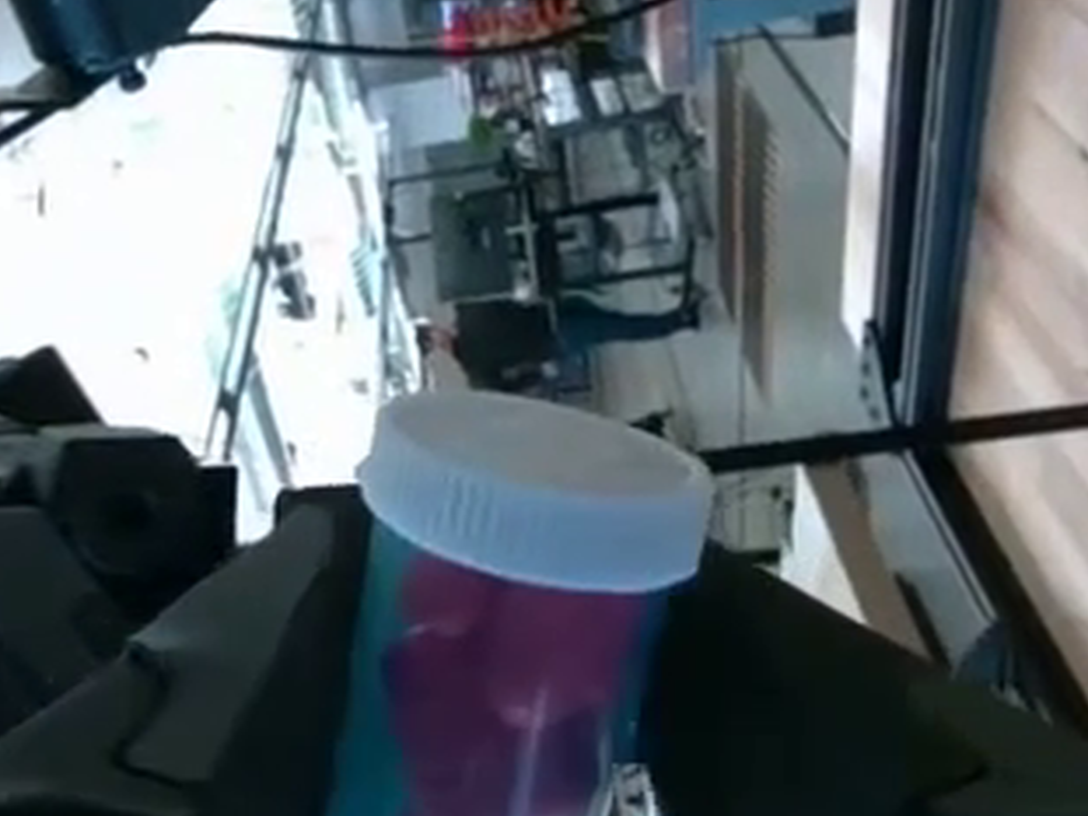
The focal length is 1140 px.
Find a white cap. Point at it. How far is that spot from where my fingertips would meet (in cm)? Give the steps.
Where the fingertips would meet: at (500, 564), depth ≈ 11.0 cm
White cap: at (533, 492), depth ≈ 8.0 cm
Forward = object depth − fingertip depth = 8.0 − 11.0 = -3.0 cm
Right of the fingertips ≈ 0.0 cm
Down from the fingertips ≈ -1.0 cm
Straight-line distance = √(forward² + right² + down²) = √((-3.0)² + 0.0² + (-1.0)²) = 3.2 cm
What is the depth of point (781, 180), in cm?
384.6
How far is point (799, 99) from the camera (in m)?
3.58
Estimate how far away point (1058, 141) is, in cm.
46.4
